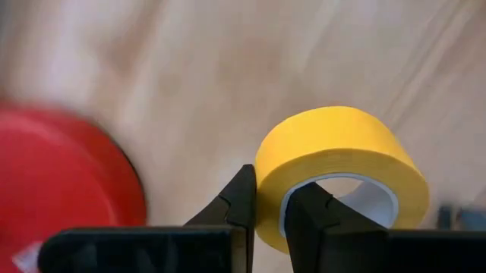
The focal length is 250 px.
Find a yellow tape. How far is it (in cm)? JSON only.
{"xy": [339, 174], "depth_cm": 7.8}
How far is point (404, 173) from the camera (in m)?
0.076
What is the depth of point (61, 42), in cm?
16.5
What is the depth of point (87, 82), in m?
0.169
